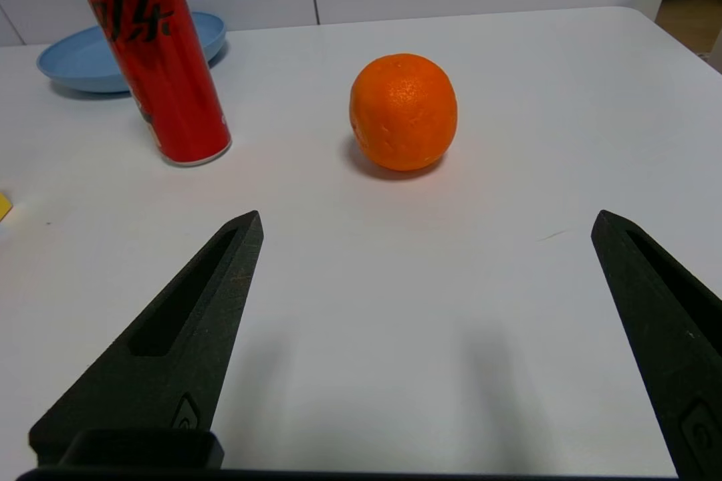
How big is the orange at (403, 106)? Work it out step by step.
True span ~ 7.5 cm
Edges: (403, 53), (403, 170)
Span in pixels = 170 - 53 = 117 px
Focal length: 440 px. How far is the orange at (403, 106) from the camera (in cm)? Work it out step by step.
Distance = focal length * true span / span in pixels = 440 * 7.5 / 117 = 28.2 cm
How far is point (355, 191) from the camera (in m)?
0.30
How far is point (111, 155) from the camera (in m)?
0.36
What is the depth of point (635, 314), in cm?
9.6
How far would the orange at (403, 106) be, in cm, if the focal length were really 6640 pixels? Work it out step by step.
Distance = focal length * true span / span in pixels = 6640 * 7.5 / 117 = 425.6 cm
